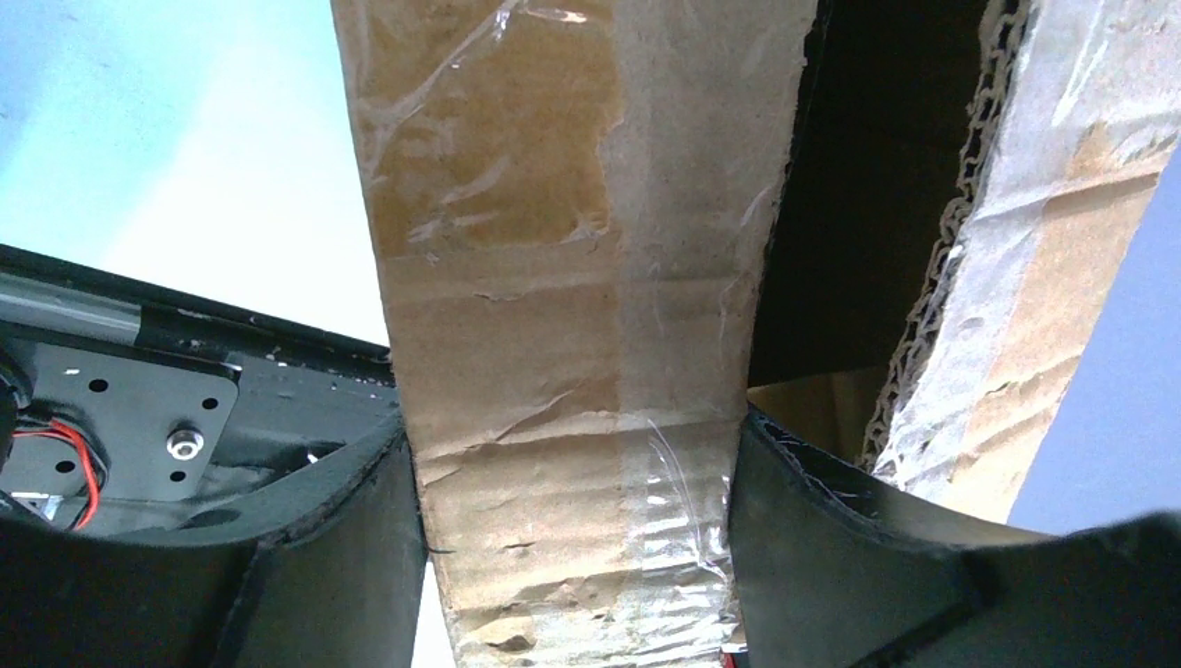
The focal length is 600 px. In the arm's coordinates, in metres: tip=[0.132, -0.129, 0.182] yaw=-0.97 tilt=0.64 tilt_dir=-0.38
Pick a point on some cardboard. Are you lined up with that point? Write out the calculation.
Cardboard: at (571, 125)
Going straight down, the gripper lands at: (584, 406)
Gap right in the image ≈ -0.017 m
Gap up in the image ≈ 0.074 m
Image right, in the arm's axes = (cos(yaw), sin(yaw)) = (cos(-0.97), sin(-0.97)) = (0.565, -0.825)
Image up, in the arm's axes = (-sin(yaw), cos(yaw)) = (0.825, 0.565)
Move = gap right · image right + gap up · image up = -0.017 · (0.565, -0.825) + 0.074 · (0.825, 0.565) = (0.051, 0.056) m
Goal = tip + move = (0.132, -0.129) + (0.051, 0.056) = (0.183, -0.073) m
Distance to move = √(0.051² + 0.056²) = 0.076 m
Lined up (within 0.02 m)? 0.076 ≥ 0.02, so no
